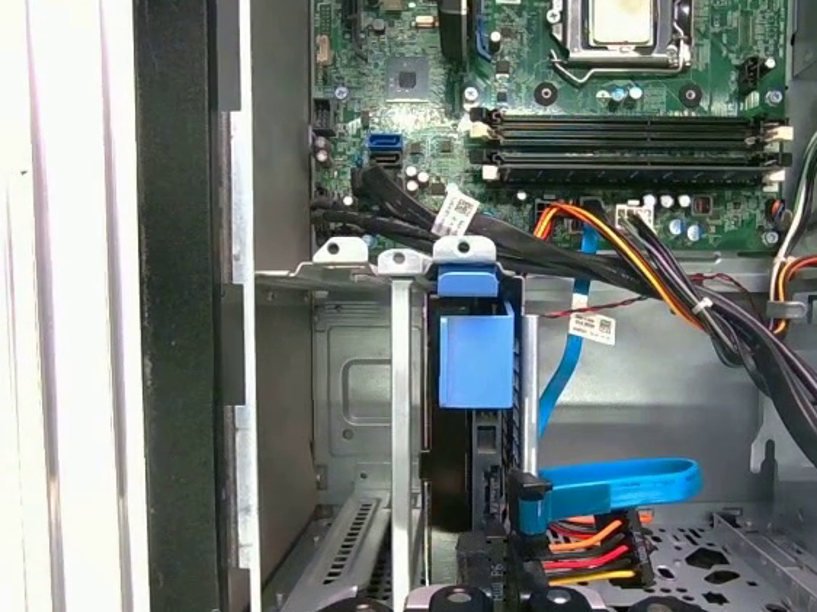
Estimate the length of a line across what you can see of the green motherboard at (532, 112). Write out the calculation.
Real size: about 24.0 cm
Opposite edges: (317, 108), (783, 117)
Apparent size = sqrt((783 - 317)^2 + (117 - 108)^2) = 466 px
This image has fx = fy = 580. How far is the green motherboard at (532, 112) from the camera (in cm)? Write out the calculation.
Depth = focal length * real size / apparent size = 580 * 24.0 / 466 = 29.9 cm
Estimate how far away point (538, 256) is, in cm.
23.9
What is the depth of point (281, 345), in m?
0.252
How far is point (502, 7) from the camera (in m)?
0.295
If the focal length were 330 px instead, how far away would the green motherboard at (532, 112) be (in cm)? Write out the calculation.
Depth = focal length * real size / apparent size = 330 * 24.0 / 466 = 17.0 cm
